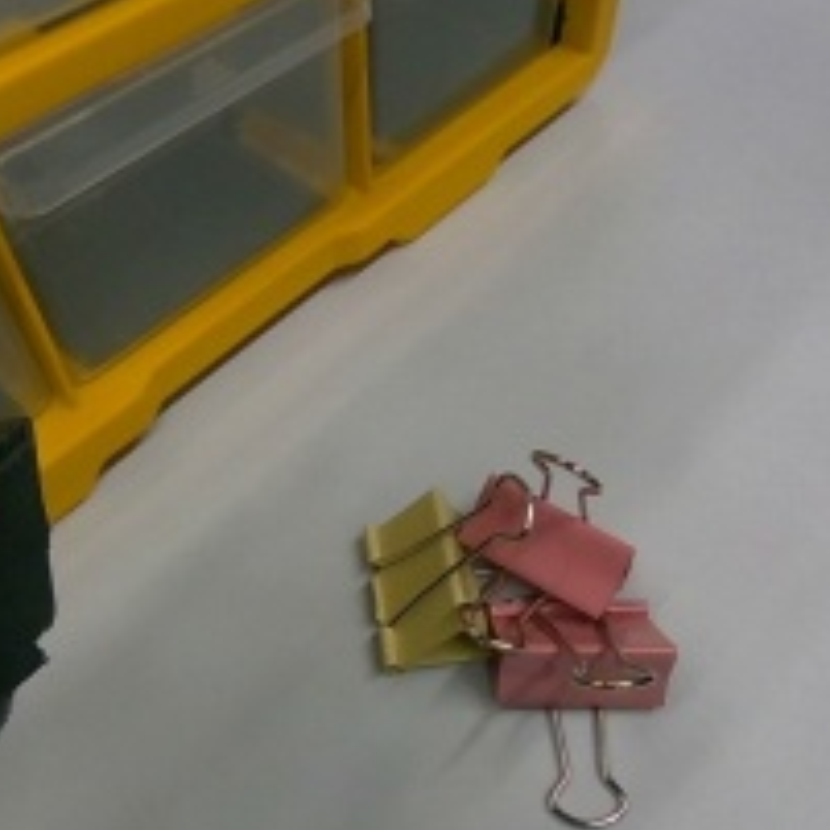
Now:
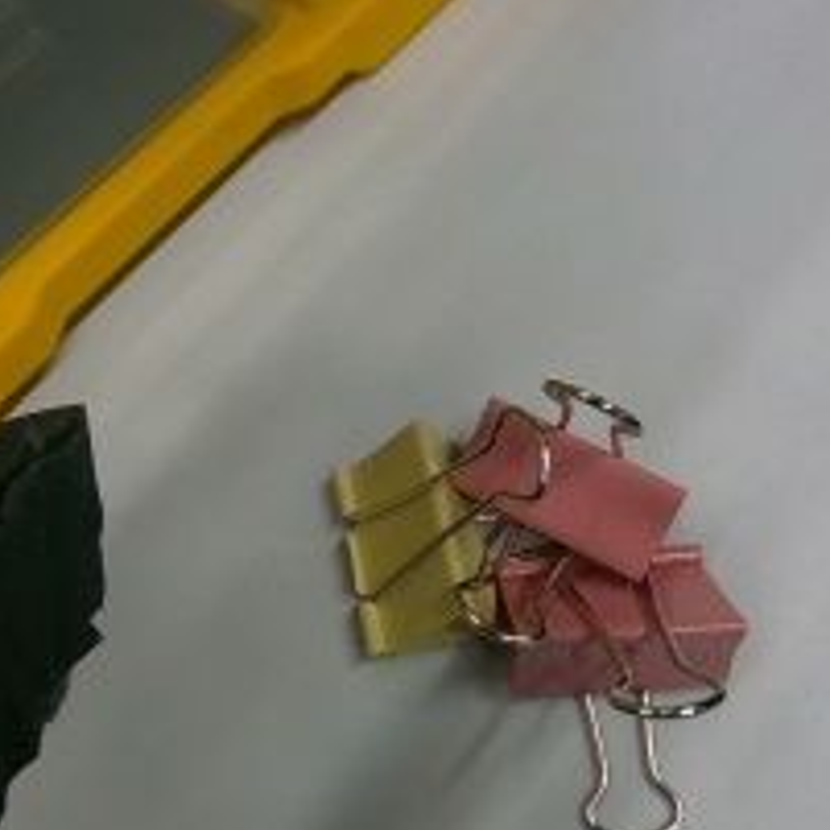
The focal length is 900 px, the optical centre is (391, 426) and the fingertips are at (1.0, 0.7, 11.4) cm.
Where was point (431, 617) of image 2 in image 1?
[437, 633]
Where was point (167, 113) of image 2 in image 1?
[253, 257]
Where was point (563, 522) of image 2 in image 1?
[540, 569]
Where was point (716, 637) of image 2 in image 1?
[655, 656]
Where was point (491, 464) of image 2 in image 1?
[488, 517]
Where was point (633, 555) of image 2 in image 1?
[594, 598]
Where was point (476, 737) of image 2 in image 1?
[467, 736]
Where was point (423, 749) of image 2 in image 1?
[423, 744]
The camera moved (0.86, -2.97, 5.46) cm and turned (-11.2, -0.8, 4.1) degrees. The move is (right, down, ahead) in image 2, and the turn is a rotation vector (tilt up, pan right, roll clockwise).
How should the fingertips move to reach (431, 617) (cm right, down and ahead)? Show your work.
Match in image 1: (437, 633)
Lens distortion: small
With the camera's turn undone = (437, 633) rotated by (11.2, 0.8, -4.1) degrees = (456, 450)
Disparity in y = 450 − 617 = -167 px
Pixels from centre = 450 − 426 = 24 px
Depth = (focal length × move down − pixels from centre × move ahead) / disparity = (900 × (-2.97) − 24 × 5.46) / (-167) = (-2673 − 131.04) / (-167) = -2804.04 / (-167) = 16.8 cm
Right of the camera = (x − centre x) × depth / focal length = (431 − 391) × 16.8 / 900 = 0.7 cm
Down from the camera = (y − centre y) × depth / focal length = (617 − 426) × 16.8 / 900 = 3.6 cm
Offset = (right, down, depth) − fingertips = (0.7, 3.6, 16.8) − (1.0, 0.7, 11.4) = (-0.3, 2.9, 5.4) cm
Between the fingers? no
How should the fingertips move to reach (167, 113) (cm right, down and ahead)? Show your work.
Match in image 1: (253, 257)
Lens distortion: small
With the camera's turn undone = (253, 257) rotated by (11.2, 0.8, -4.1) degrees = (239, 77)
Disparity in x = 239 − 167 = 72 px
Pixels from centre = 239 − 391 = -152 px
Depth = (focal length × move right − pixels from centre × move ahead) / disparity = (900 × 0.86 − (-152) × 5.46) / 72 = (774 − (-829.92)) / 72 = 1603.92 / 72 = 22.3 cm
Right of the camera = (x − centre x) × depth / focal length = (167 − 391) × 22.3 / 900 = -5.6 cm
Down from the camera = (y − centre y) × depth / focal length = (113 − 426) × 22.3 / 900 = -7.8 cm
Offset = (right, down, depth) − fingertips = (-5.6, -7.8, 22.3) − (1.0, 0.7, 11.4) = (-6.6, -8.5, 10.9) cm
Between the fingers? no
